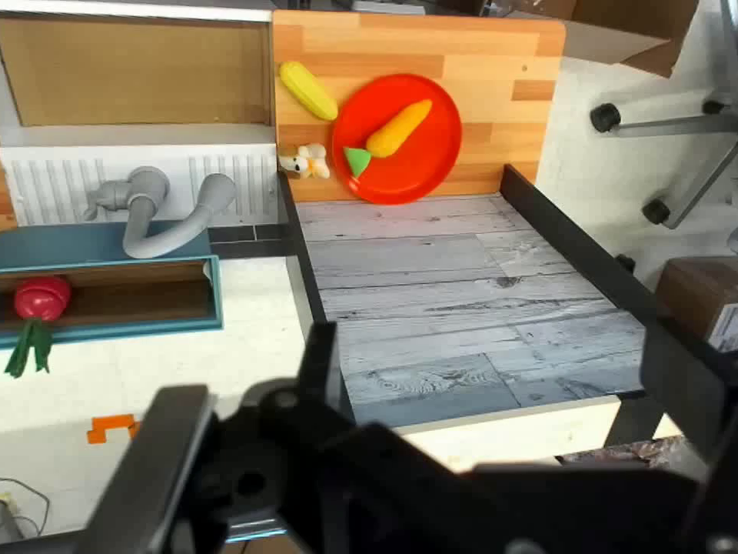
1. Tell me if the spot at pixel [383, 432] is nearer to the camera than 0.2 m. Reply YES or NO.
YES.
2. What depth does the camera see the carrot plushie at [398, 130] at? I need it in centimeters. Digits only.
75.8
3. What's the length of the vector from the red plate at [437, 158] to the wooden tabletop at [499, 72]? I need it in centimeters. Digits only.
14.1
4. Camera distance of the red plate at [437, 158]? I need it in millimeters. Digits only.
798
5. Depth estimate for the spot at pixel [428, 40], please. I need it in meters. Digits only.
0.724
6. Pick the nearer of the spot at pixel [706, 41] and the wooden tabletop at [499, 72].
wooden tabletop at [499, 72]
